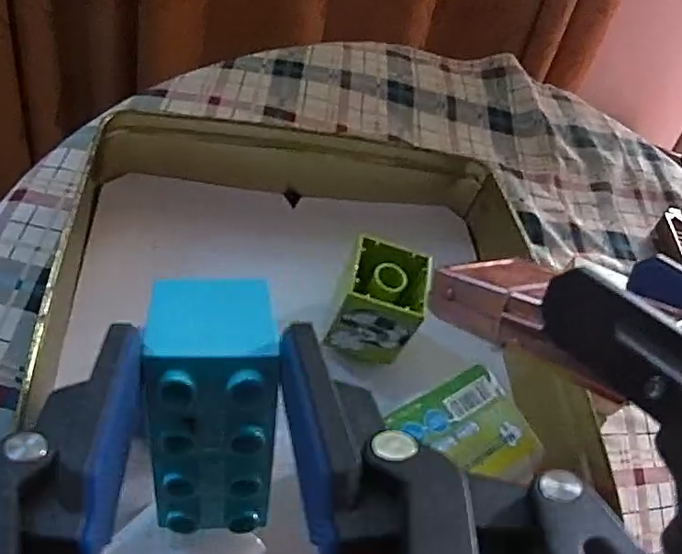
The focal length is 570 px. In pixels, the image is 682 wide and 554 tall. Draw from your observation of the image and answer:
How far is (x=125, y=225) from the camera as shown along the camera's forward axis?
0.238 meters

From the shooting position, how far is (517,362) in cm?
24.5

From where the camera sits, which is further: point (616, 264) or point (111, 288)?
point (616, 264)

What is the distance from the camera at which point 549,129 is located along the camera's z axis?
39.3 centimetres

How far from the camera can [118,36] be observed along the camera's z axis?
23.18 inches

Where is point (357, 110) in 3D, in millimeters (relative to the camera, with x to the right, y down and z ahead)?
(13, -108, 358)

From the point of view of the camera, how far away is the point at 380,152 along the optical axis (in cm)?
27.0

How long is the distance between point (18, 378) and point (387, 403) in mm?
146

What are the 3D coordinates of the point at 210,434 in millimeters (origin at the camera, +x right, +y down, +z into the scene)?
(-28, 37, 123)

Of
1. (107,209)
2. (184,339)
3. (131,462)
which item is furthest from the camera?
(107,209)

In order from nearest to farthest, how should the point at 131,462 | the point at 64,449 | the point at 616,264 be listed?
the point at 64,449
the point at 131,462
the point at 616,264

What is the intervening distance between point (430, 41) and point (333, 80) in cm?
41.3

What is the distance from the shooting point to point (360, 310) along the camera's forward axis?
20.7 centimetres

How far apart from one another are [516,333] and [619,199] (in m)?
0.296

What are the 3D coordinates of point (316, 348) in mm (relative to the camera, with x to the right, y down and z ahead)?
(-5, 14, 112)

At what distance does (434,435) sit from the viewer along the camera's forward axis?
193 mm

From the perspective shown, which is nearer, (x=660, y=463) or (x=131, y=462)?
(x=131, y=462)

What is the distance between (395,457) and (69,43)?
0.699m

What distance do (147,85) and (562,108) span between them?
0.485 meters

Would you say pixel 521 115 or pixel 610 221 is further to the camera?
pixel 521 115

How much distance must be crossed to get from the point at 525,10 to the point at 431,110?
15.13 inches

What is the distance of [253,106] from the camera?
332 millimetres

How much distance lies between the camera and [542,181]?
0.369 m
